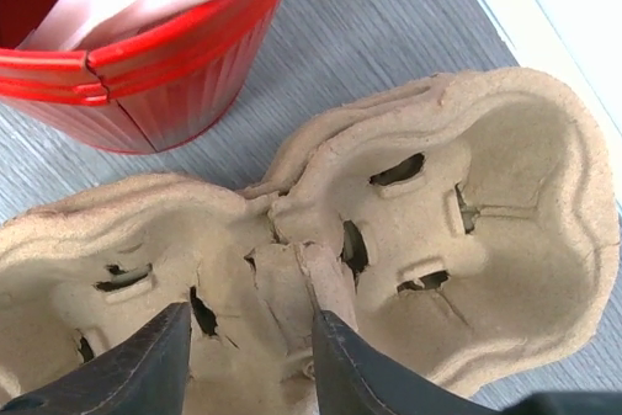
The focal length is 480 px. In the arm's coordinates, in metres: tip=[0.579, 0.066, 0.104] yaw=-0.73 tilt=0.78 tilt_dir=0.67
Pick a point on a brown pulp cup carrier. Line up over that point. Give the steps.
Brown pulp cup carrier: at (269, 264)
Where the gripper would land: (247, 318)
Offset right in the picture ≈ 0.005 m
Offset up in the picture ≈ 0.019 m
Picture right, in the arm's axes = (cos(yaw), sin(yaw)) = (cos(-0.73), sin(-0.73)) = (0.745, -0.667)
Picture up, in the arm's axes = (-sin(yaw), cos(yaw)) = (0.667, 0.745)
Move = offset right × picture right + offset up × picture up = 0.005 × (0.745, -0.667) + 0.019 × (0.667, 0.745) = (0.016, 0.011) m
Goal = tip + move = (0.579, 0.066) + (0.016, 0.011) = (0.595, 0.077) m
Distance to move = √(0.016² + 0.011²) = 0.019 m
Lined up already (within 0.02 m)? 0.019 < 0.02, so yes
